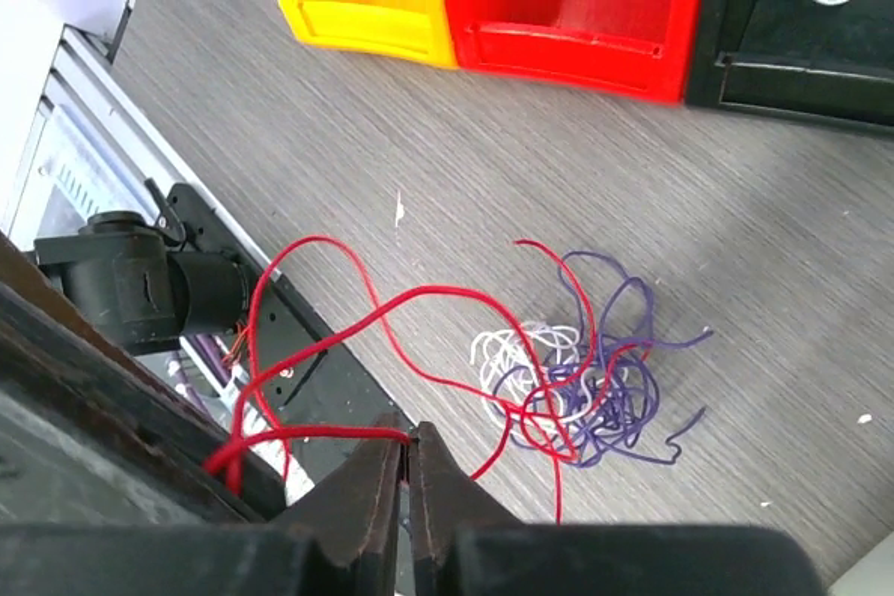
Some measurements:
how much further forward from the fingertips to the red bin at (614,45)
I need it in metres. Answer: 0.196 m
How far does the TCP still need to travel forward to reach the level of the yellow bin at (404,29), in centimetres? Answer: 26.3 cm
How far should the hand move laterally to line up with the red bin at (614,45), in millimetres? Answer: 92 mm right
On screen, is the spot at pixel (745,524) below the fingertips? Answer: yes
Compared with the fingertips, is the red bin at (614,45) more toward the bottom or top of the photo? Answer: top
